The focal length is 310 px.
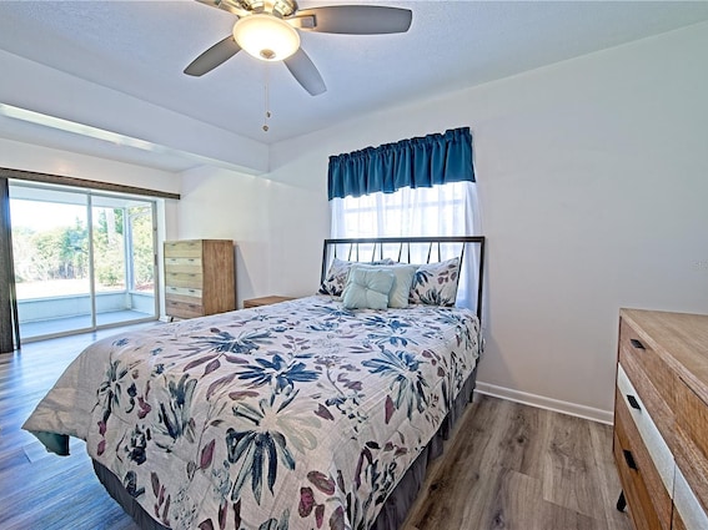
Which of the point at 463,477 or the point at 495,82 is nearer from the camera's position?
the point at 463,477

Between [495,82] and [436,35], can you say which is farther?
[495,82]

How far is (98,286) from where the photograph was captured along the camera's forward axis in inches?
180

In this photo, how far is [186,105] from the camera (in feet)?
9.32

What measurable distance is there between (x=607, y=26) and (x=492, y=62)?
0.63 m

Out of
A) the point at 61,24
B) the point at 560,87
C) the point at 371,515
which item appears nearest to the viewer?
the point at 371,515

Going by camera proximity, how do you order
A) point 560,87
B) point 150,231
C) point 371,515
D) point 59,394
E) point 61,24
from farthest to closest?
point 150,231 → point 560,87 → point 61,24 → point 59,394 → point 371,515

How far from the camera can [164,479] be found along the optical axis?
1001 millimetres

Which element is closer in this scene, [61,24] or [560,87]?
[61,24]

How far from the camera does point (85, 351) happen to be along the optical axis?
1.44m

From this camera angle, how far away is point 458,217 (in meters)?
2.73

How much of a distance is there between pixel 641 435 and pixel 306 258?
304 centimetres

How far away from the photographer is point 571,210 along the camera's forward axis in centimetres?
229

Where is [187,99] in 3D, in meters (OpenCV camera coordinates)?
(-1.49, -1.48, 2.72)

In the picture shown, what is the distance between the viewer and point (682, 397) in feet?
2.73

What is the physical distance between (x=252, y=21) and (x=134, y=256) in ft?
16.7

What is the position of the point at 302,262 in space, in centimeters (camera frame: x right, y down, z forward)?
(-62, -3, 370)

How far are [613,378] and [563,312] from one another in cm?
50

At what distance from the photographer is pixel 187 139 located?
3.09 meters

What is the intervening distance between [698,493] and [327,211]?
312cm

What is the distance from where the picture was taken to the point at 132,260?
514 cm

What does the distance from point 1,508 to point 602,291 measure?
3495 mm

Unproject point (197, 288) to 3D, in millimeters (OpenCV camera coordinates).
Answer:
(-2150, 326, 4184)
